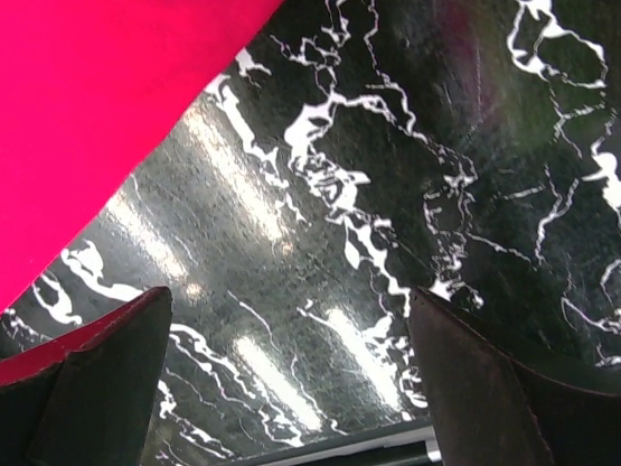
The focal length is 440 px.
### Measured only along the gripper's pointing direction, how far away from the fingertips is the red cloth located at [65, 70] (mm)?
84 mm

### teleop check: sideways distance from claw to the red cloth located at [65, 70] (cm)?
left by 8.9 cm

